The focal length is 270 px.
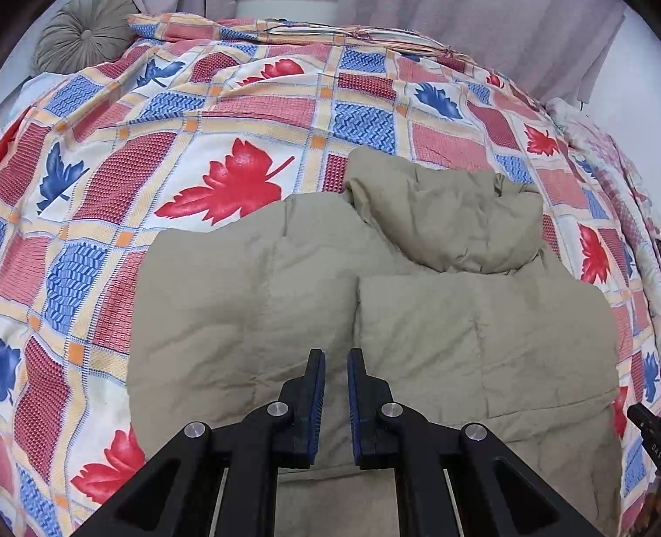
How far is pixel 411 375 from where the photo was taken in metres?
0.171

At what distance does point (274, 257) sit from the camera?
19.2 cm

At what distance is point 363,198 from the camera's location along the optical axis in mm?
244

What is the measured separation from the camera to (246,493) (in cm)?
4.2

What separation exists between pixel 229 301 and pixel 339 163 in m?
0.228

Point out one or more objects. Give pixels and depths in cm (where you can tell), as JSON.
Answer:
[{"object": "large khaki padded jacket", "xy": [466, 339], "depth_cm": 18.1}, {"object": "patterned bedspread", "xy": [230, 181], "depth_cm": 28.2}, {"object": "round grey cushion", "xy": [86, 33]}]

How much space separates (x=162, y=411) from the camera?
0.132 meters

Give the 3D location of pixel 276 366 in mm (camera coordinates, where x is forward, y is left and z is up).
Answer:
(160, 34, -61)

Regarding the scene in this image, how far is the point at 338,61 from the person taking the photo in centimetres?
43.6

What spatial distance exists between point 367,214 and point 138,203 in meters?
0.243

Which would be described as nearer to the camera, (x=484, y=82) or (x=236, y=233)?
(x=236, y=233)

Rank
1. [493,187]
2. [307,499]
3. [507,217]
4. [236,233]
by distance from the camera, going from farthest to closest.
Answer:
[493,187]
[507,217]
[236,233]
[307,499]

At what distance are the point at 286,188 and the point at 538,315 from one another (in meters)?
0.296

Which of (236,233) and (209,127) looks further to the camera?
(209,127)

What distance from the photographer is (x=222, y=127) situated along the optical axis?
0.294 metres

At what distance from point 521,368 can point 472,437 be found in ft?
0.563

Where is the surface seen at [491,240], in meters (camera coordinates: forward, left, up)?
(0.238, -0.162, 0.031)

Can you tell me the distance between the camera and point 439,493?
0.133 ft
